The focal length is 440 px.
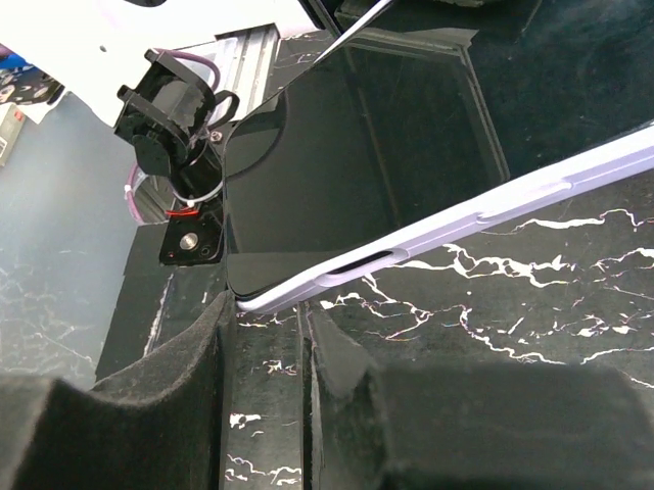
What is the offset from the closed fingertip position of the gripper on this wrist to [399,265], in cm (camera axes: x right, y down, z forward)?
(8.1, -0.1, 23.6)

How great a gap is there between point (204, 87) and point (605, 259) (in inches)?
14.07

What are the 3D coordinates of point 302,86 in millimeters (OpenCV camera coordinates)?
(-7, -45, 126)

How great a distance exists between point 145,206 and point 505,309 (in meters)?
0.391

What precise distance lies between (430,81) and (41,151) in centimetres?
69.5

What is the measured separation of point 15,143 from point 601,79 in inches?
31.32

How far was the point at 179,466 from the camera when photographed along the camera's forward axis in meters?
0.069

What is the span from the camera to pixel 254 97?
0.563 metres

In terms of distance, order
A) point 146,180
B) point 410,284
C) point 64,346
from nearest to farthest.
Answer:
point 410,284, point 64,346, point 146,180

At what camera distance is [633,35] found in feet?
0.275

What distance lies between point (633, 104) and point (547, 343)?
0.282 metres

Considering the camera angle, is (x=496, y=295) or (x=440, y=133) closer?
(x=440, y=133)

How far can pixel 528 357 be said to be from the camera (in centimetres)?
32.2

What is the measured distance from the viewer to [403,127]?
3.96 inches

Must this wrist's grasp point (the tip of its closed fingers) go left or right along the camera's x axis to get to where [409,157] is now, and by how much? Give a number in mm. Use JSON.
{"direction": "right", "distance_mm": 37}

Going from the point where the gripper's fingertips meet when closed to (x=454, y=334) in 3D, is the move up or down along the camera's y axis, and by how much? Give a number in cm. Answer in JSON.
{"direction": "down", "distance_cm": 4.9}

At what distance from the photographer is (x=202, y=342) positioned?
9.4cm

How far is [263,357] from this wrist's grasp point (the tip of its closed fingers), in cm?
23.5

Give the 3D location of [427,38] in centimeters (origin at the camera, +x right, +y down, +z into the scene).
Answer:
(2.4, -5.0, 10.9)

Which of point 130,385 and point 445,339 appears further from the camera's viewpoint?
point 445,339

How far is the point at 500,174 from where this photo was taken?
3.29 inches

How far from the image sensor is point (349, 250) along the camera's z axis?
0.308ft

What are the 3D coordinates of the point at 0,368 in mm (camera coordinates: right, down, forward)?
(-338, 128, 428)

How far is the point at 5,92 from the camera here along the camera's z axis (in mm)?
711

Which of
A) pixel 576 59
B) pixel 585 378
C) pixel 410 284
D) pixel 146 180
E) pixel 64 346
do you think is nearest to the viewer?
pixel 585 378

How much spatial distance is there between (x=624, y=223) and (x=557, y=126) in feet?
1.099
